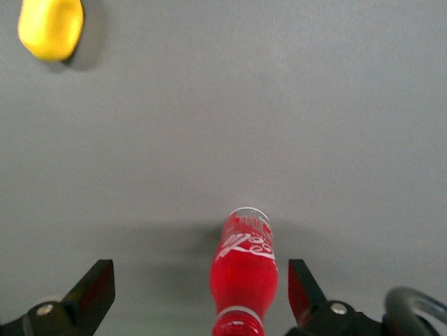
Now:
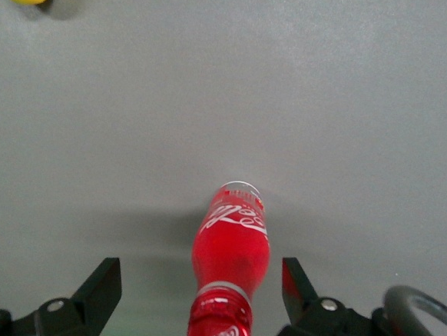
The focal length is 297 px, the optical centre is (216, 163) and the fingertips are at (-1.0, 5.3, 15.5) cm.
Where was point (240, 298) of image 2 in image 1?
[253, 320]
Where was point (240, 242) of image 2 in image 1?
[251, 269]
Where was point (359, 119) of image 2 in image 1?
[355, 146]
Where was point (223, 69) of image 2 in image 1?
[228, 107]
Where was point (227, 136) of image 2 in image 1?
[234, 167]
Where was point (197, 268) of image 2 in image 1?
[215, 293]
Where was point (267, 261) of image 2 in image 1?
[276, 284]
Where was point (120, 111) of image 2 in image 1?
[135, 147]
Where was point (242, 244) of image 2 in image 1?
[252, 270]
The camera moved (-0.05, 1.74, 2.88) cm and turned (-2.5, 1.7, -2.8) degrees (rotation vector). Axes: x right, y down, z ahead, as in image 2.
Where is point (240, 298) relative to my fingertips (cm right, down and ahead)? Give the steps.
Same point in image 1: (253, 320)
Lens distortion: small
With the camera's turn undone = (253, 320) rotated by (2.5, -1.7, 2.8) degrees = (236, 305)
Parallax in y = 305 − 298 = 7 px, too small to triangulate
Estimated depth ≈ 11.5 cm
Right of the camera = (x − centre x) × depth / focal length = (240 − 216) × 11.5 / 297 = 0.9 cm
Down from the camera = (y − centre y) × depth / focal length = (298 − 163) × 11.5 / 297 = 5.2 cm
From the fingertips = (right, down, depth) − fingertips = (0.9, 5.2, 11.5) − (-1.0, 5.3, 15.5) = (1.9, -0.1, -4.0) cm
Between the fingers? maybe
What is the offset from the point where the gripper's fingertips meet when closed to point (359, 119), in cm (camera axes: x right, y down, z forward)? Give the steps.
Same point in image 1: (355, 146)
Lens distortion: small
With the camera's turn undone = (355, 146) rotated by (2.5, -1.7, 2.8) degrees = (346, 140)
Parallax in y = 140 − 119 = 21 px
Pixels from centre = 140 − 163 = -23 px
Depth = (focal length × move down − pixels from centre × move ahead) / parallax = (297 × 1.74 − (-23) × 2.88) / 21 = (516.78 − (-66.24)) / 21 = 583.02 / 21 = 27.8 cm
Right of the camera ≈ 13.6 cm
Down from the camera ≈ -4.1 cm
From the fingertips = (right, down, depth) − fingertips = (13.6, -4.1, 27.8) − (-1.0, 5.3, 15.5) = (14.6, -9.4, 12.3) cm
Between the fingers? no
